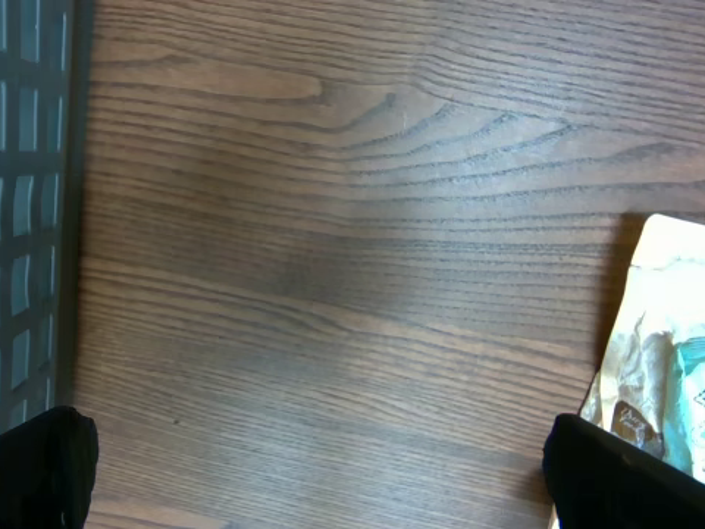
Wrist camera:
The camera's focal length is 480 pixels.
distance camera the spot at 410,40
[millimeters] approximately 253 mm
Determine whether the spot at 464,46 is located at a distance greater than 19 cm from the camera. yes
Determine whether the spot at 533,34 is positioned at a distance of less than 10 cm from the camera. no
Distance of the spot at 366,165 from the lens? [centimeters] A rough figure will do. approximately 27 cm
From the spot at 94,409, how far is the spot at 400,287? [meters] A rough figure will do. approximately 0.21 m
